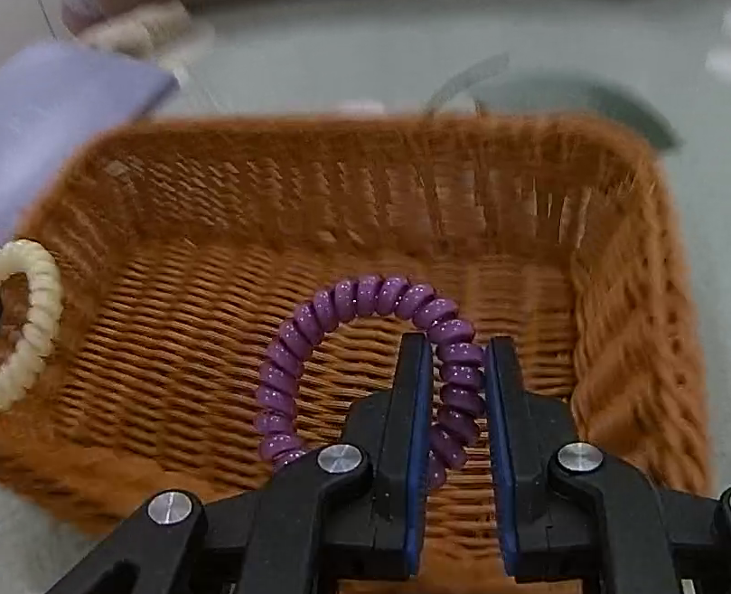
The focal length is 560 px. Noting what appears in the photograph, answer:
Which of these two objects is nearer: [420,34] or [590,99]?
[590,99]

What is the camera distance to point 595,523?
7.0 centimetres

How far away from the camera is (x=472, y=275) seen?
237mm

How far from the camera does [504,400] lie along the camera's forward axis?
0.10m

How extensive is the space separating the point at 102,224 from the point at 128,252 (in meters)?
0.02

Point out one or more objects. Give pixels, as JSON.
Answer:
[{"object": "purple spiral hair tie", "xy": [315, 331]}, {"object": "cream tie", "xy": [32, 331]}]

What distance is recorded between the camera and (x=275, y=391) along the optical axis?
128 mm

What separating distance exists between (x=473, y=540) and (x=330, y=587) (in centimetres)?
11.6

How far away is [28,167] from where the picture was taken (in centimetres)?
34.7

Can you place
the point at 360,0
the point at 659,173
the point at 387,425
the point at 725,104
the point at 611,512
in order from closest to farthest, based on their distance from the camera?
1. the point at 611,512
2. the point at 387,425
3. the point at 659,173
4. the point at 725,104
5. the point at 360,0

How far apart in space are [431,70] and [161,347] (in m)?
0.26

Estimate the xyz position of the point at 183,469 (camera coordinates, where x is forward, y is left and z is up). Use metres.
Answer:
(0.211, 0.075, -0.071)

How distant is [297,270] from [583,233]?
12.9 centimetres

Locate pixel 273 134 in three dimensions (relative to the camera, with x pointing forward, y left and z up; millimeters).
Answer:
(242, 43, 72)

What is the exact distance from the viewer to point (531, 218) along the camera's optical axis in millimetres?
229

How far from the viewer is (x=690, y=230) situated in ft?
0.77

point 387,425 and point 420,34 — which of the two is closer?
point 387,425

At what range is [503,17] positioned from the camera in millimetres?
397
